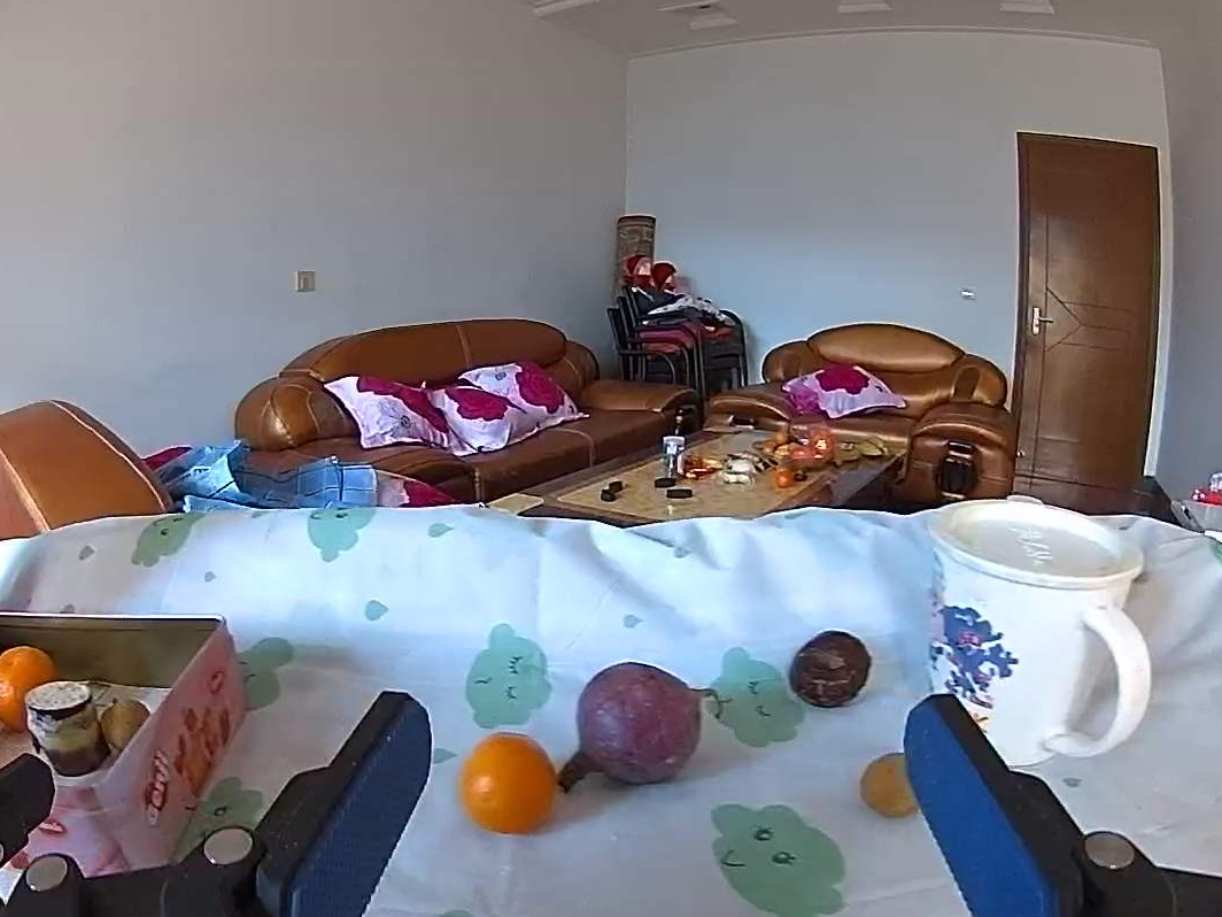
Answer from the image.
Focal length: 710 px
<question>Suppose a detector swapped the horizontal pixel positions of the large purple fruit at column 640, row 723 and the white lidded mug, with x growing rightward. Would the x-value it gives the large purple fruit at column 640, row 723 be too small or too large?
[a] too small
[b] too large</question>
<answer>b</answer>
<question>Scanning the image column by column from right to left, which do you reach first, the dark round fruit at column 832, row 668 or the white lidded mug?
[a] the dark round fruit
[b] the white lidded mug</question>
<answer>b</answer>
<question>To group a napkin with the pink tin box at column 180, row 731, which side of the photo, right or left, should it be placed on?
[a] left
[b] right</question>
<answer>a</answer>
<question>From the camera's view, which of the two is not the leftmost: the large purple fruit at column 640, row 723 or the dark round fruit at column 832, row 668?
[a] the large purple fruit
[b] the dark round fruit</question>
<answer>b</answer>
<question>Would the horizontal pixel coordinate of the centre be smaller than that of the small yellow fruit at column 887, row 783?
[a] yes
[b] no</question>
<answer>a</answer>
